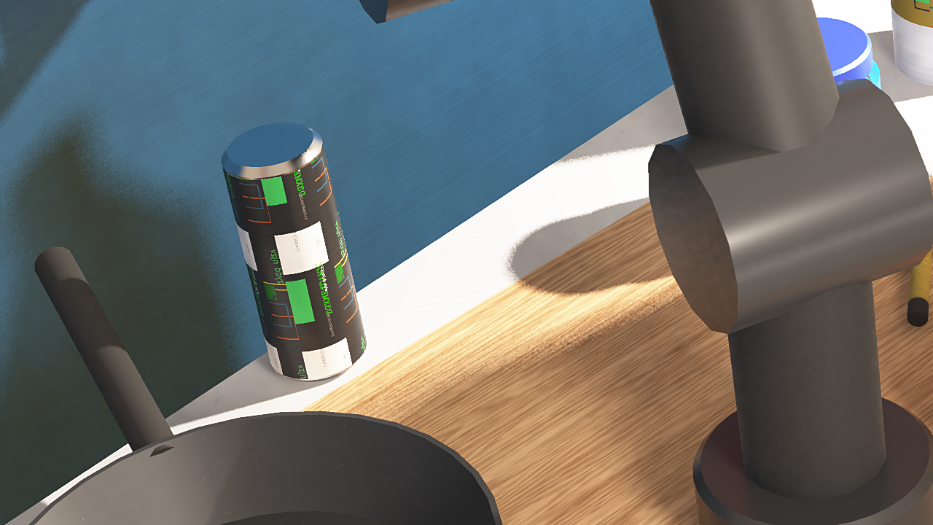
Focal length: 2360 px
(1) Does the camera see the surface at (263, 499) from a shorter distance than the surface at (843, 208)?
Solution: no
(2) Could you check which is nearer to the camera, the surface at (557, 512) or the surface at (786, 131)?
Solution: the surface at (786, 131)
(3) Depth reading at the can near (294, 251)? Measure in cm. Roughly is fine.
Solution: 121 centimeters
(4) How far is the can near (294, 251) away from the surface at (691, 118)? Measure in cm. Roughly is fine.
Solution: 29 centimeters
(5) Determine whether the surface at (650, 332) is positioned farther from the camera than the surface at (691, 118).
Solution: yes
(6) Straight-line distance, the surface at (843, 208) to the surface at (263, 499)? Measure in cm. Roughly is fine.
Solution: 35 centimeters
(7) In this picture, how far from the camera is the surface at (588, 219)? Measure in cm. Roughly is fine.
Solution: 135 centimeters
